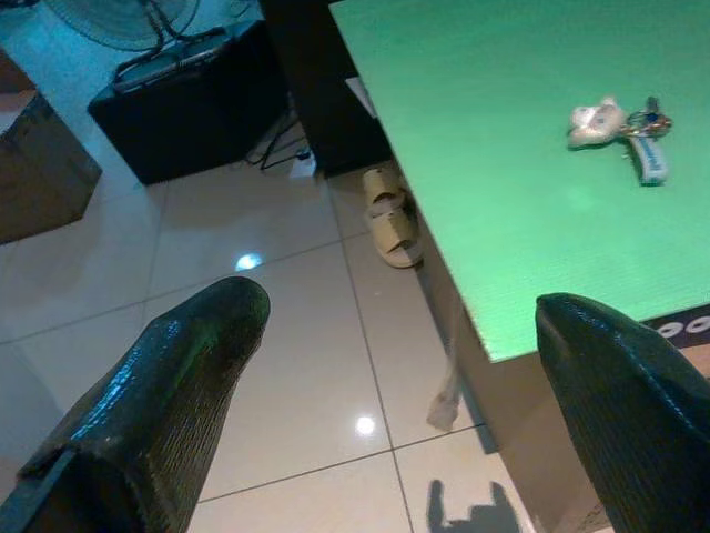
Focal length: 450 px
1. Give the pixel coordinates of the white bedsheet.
Not found.
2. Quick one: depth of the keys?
~341 mm.
